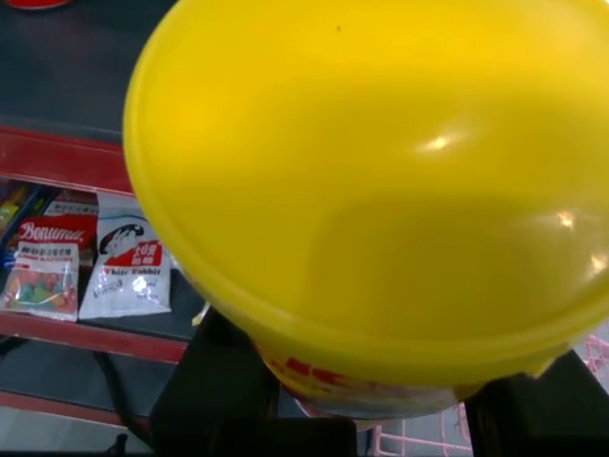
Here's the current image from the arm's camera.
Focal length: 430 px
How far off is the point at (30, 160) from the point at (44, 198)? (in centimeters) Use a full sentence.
The segment joining the point at (44, 198) and the point at (30, 160) has a length of 51.7 cm.
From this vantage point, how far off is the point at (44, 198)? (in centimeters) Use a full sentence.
In this image, the depth of the point at (44, 198) is roughly 79.1 cm.
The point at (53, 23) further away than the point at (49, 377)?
no
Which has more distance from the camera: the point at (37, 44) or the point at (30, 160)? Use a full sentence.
Of the point at (30, 160) and the point at (37, 44), the one sitting further away is the point at (37, 44).
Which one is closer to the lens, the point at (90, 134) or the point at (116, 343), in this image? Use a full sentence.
Of the point at (116, 343) and the point at (90, 134), the one nearer the lens is the point at (90, 134).
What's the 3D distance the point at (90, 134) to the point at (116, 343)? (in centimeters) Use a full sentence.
The 3D distance between the point at (90, 134) and the point at (116, 343) comes to 46.7 cm.
